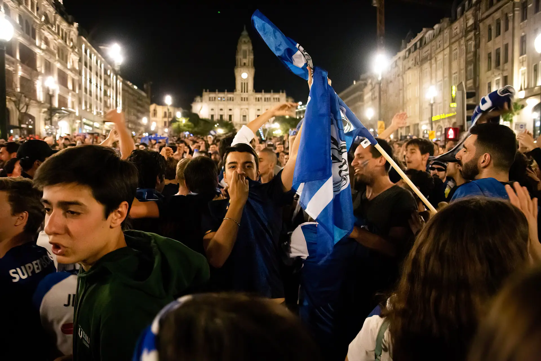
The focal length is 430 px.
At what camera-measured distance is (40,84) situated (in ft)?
150

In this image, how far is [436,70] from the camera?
2020 inches

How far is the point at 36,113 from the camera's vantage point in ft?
145

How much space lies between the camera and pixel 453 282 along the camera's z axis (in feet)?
5.16

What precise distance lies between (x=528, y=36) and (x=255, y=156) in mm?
36861

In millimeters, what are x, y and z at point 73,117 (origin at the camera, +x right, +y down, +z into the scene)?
(-26340, -8453, 57344)

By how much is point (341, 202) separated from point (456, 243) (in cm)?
150

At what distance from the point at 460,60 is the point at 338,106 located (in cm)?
4788

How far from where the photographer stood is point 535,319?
0.85 metres

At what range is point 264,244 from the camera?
296 cm

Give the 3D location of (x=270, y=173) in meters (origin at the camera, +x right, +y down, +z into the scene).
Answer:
(0.00, -0.09, 5.57)

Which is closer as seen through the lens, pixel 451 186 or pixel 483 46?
pixel 451 186

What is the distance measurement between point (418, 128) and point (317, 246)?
58.3 metres

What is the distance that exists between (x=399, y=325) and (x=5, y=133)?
8826mm

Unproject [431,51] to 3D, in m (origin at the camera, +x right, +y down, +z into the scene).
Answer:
(19.78, -15.84, 52.62)

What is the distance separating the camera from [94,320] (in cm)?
146

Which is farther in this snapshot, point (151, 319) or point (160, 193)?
point (160, 193)

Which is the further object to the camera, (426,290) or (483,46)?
(483,46)

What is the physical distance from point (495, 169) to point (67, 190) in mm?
2911

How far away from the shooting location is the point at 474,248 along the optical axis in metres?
1.59

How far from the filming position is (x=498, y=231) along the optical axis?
1638 millimetres

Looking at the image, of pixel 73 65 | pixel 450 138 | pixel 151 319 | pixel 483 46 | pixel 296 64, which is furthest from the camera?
pixel 73 65

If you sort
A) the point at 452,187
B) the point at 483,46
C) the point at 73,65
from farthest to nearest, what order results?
the point at 73,65
the point at 483,46
the point at 452,187
